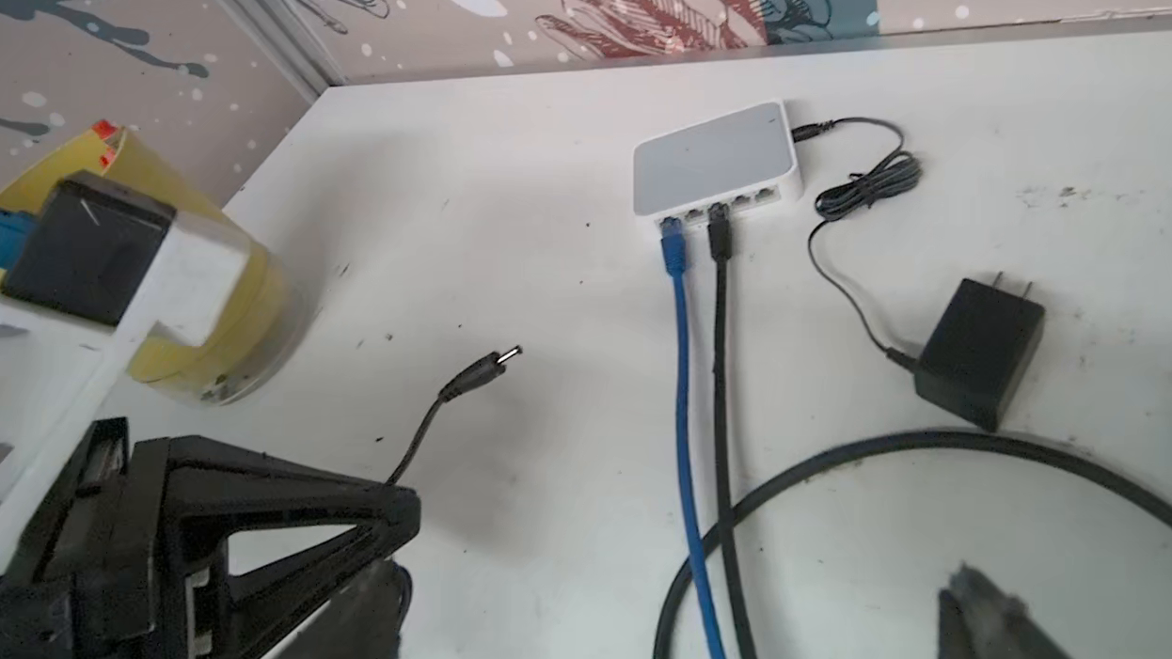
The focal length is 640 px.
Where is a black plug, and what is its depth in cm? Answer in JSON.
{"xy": [971, 363], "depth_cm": 25.8}
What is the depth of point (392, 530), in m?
0.230
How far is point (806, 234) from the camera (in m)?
0.359
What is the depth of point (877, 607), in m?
0.241
